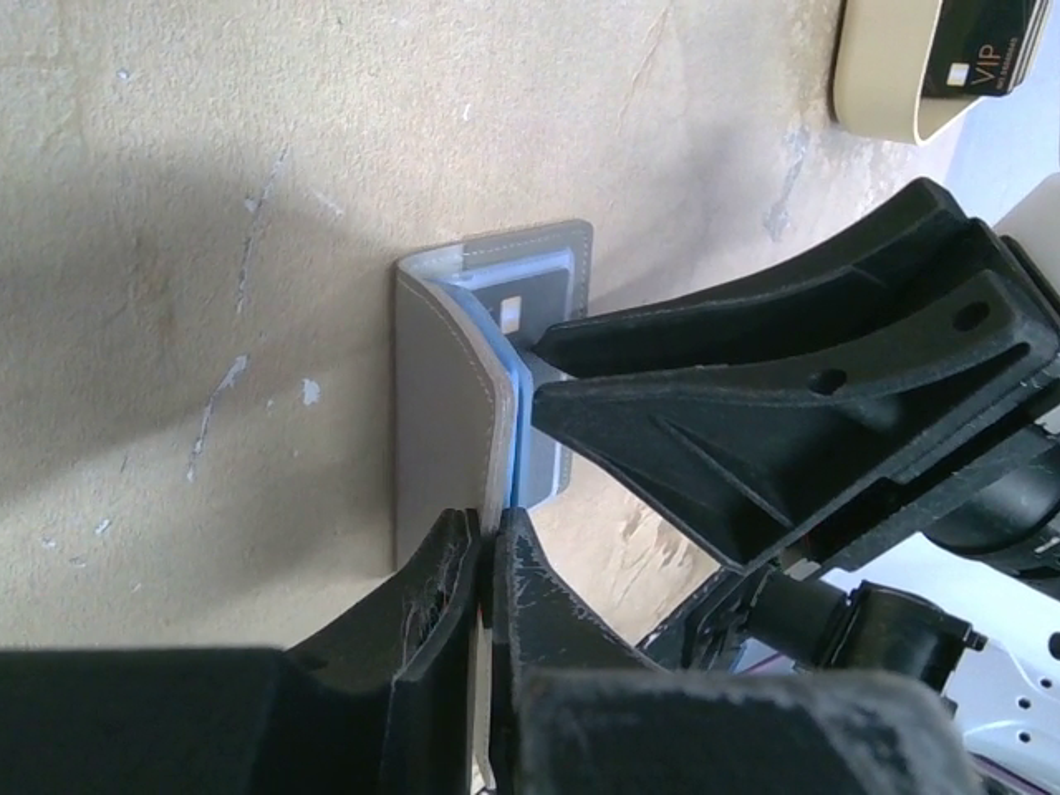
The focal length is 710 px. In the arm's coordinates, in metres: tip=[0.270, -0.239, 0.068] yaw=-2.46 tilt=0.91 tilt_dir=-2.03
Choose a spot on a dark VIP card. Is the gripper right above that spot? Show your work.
Dark VIP card: pixel (973, 37)
Spot straight below the gripper: (321, 430)
Offset right in the image ≈ 0.402 m
Offset up in the image ≈ 0.089 m
Image right, in the arm's axes = (cos(yaw), sin(yaw)) = (cos(-2.46), sin(-2.46)) = (-0.777, -0.630)
Image up, in the arm's axes = (-sin(yaw), cos(yaw)) = (0.630, -0.777)
Move = offset right × image right + offset up × image up = 0.402 × (-0.777, -0.630) + 0.089 × (0.630, -0.777) = (-0.256, -0.322) m
Goal = tip + move = (0.270, -0.239) + (-0.256, -0.322) = (0.014, -0.561) m
Distance to move = √((-0.256)² + (-0.322)²) = 0.411 m
Lined up (within 0.02 m)? 0.411 ≥ 0.02, so no
